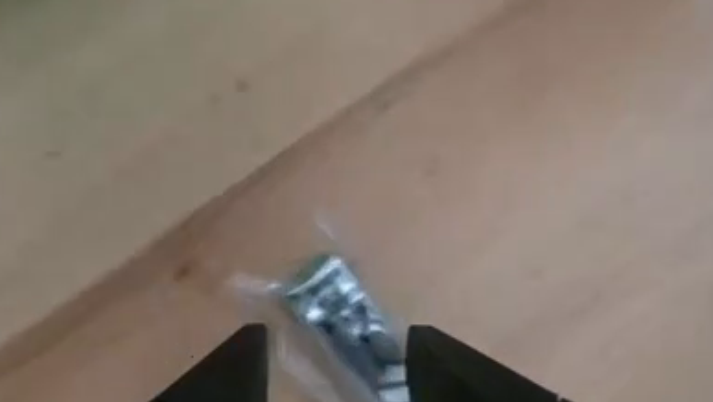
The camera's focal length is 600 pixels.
- the surface at (41, 4) z distance from camera: 136 millimeters
- the surface at (444, 323) z-depth: 146 millimeters
- camera-nearest of the surface at (682, 211) and the surface at (260, 401): the surface at (260, 401)
- the surface at (608, 139) / the surface at (41, 4) distance: 144 millimeters
- the surface at (166, 153) camera distance: 137 millimeters
- the surface at (608, 139) depth estimate: 163 millimeters
